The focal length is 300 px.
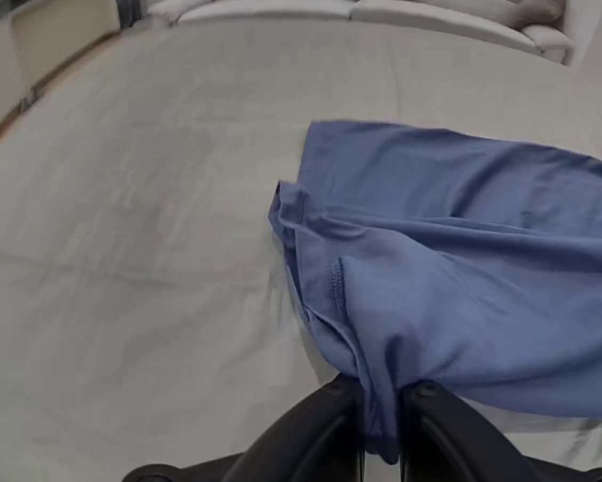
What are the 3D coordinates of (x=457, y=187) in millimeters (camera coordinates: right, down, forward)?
(129, -46, 226)

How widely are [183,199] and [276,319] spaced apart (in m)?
0.148

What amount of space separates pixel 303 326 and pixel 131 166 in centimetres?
27.0

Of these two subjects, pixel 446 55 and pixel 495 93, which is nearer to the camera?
pixel 495 93

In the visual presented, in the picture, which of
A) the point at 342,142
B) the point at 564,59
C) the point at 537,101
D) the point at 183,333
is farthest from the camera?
the point at 564,59

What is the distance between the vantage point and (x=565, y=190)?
0.229 m

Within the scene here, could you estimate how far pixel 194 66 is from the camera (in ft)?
1.599

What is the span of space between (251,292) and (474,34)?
1.815 metres

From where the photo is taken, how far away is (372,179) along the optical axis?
0.839 ft

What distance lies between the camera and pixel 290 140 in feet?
1.018

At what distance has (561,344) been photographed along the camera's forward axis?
127 millimetres

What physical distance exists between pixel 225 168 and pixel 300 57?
1.016 ft

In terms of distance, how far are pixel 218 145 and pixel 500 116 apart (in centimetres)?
37.1

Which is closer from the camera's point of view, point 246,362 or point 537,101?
point 246,362

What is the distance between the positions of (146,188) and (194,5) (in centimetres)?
216.3

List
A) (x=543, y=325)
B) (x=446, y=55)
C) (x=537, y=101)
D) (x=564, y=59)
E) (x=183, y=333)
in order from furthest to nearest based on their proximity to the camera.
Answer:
(x=564, y=59)
(x=446, y=55)
(x=537, y=101)
(x=183, y=333)
(x=543, y=325)

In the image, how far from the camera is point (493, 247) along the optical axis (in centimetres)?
17.9

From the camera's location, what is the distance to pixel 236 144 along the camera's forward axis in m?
0.312

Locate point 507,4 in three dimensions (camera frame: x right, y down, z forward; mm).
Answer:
(1294, -1699, 1320)

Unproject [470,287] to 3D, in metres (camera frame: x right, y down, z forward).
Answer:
(0.103, 0.030, 0.165)

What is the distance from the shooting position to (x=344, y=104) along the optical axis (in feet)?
1.157

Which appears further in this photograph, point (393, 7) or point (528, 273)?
point (393, 7)

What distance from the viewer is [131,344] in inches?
7.65
